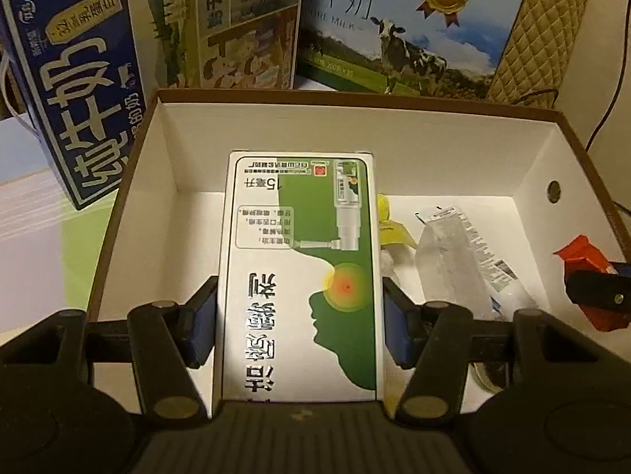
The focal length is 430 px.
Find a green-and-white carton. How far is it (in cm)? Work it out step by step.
Pixel: (301, 277)
Edge pixels: (219, 277), (380, 278)
Size in pixels = √((380 − 219)² + (278 − 277)²) = 161 px
Real size ≈ 5.3 cm
Distance from the camera = focal length × real size ÷ size in pixels = 430 × 5.3 ÷ 161 = 14.2 cm
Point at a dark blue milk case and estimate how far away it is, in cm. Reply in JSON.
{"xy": [141, 48], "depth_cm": 30.8}
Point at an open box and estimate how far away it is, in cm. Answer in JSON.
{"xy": [592, 185], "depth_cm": 27.9}
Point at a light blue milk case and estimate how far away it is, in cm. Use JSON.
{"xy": [415, 3], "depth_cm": 37.8}
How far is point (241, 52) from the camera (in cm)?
39.3
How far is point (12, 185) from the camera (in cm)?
37.1
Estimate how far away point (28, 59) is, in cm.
24.0
